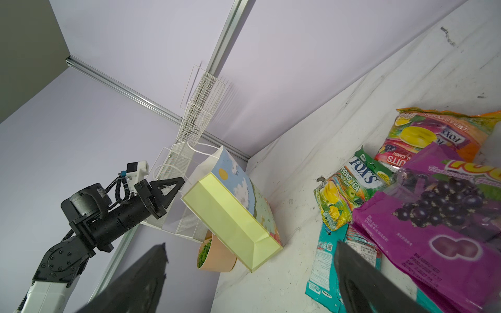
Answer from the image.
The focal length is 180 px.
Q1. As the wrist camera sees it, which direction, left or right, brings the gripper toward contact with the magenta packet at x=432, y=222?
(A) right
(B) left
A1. A

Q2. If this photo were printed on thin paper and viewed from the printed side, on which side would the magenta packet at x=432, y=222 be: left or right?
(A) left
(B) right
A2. B

